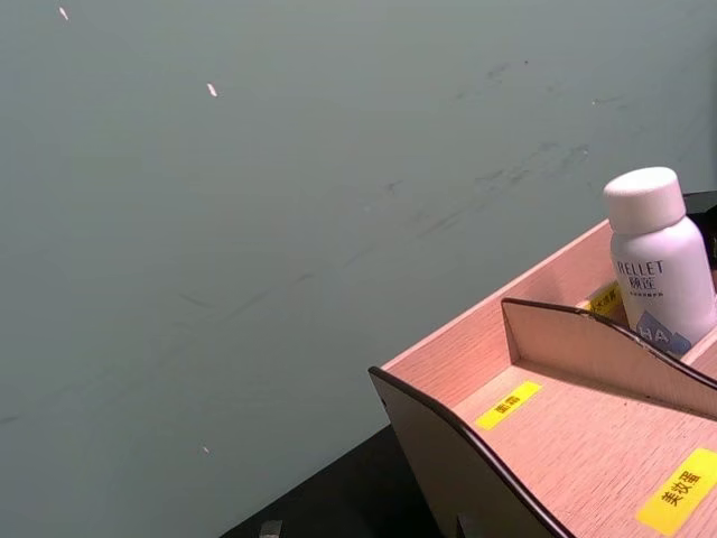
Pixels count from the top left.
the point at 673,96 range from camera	20.5 in
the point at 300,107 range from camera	14.8 in
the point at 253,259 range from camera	15.2 in
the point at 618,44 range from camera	18.9 in
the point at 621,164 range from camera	20.2 in
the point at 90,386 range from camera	14.2 in
